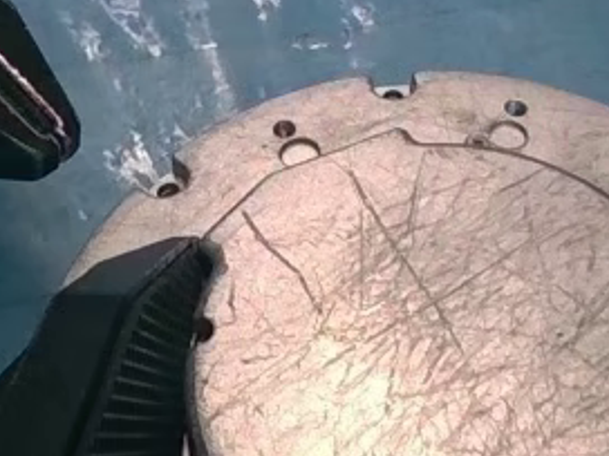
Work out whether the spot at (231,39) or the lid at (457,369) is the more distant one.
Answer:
The spot at (231,39).
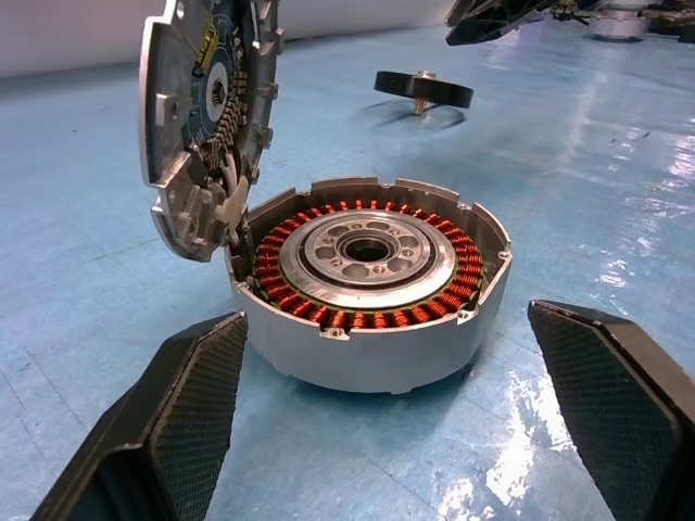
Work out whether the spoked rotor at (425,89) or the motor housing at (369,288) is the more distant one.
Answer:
The spoked rotor.
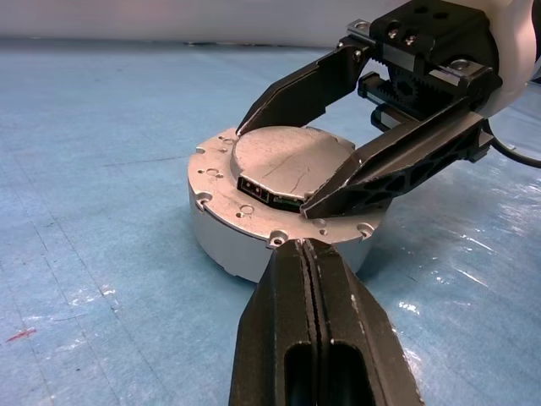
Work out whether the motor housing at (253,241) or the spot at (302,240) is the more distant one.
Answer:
The motor housing at (253,241).
